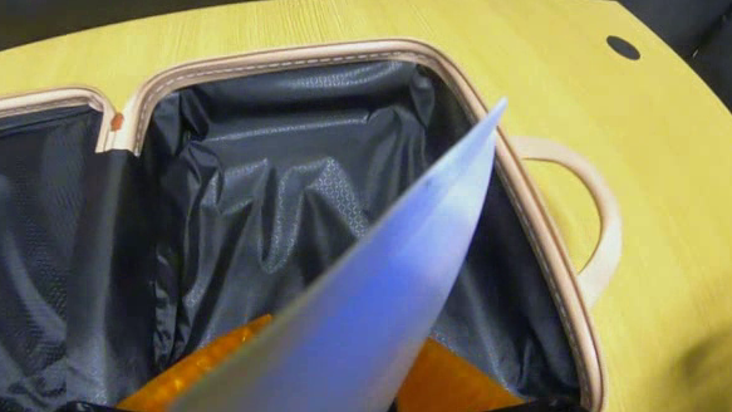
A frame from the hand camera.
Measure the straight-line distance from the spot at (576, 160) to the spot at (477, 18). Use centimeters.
27.3 cm
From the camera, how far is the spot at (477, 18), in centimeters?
39.9 cm
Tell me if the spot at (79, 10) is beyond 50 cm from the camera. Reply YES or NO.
NO
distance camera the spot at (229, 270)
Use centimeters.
21.7 cm
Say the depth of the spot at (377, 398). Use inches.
3.6 in
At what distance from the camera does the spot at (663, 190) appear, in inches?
12.0 in
